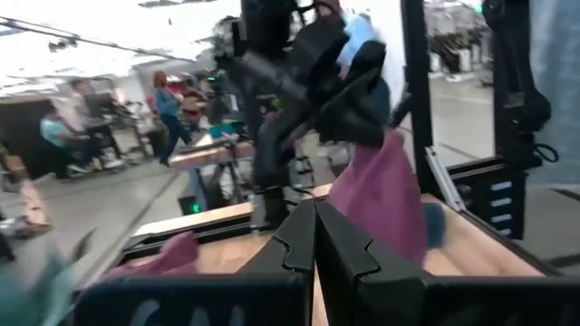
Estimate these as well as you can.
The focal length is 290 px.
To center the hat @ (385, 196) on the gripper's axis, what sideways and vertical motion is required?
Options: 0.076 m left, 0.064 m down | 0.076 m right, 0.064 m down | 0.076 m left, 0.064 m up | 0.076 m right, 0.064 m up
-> 0.076 m right, 0.064 m down
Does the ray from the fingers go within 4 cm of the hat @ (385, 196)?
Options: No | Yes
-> No
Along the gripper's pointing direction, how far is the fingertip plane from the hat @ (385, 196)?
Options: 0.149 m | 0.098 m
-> 0.149 m
